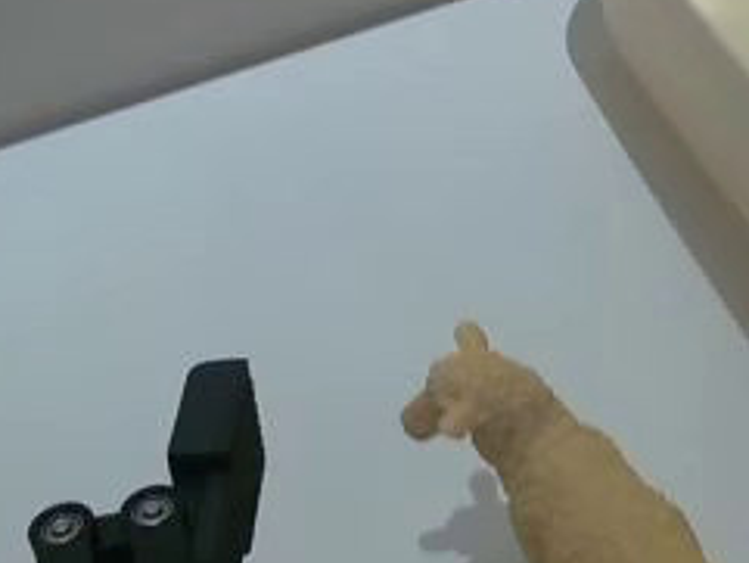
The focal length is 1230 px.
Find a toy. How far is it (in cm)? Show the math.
Location: (601, 533)
Endpoints: (525, 556), (630, 469)
Size in the image = √((630 − 525)² + (556 − 469)²) = 136 px
Actual size ≈ 2.5 cm
Distance = focal length × actual size / size in the image = 1230 × 2.5 / 136 = 22.6 cm
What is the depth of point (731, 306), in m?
0.315
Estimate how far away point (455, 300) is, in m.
0.332
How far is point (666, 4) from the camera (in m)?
0.304
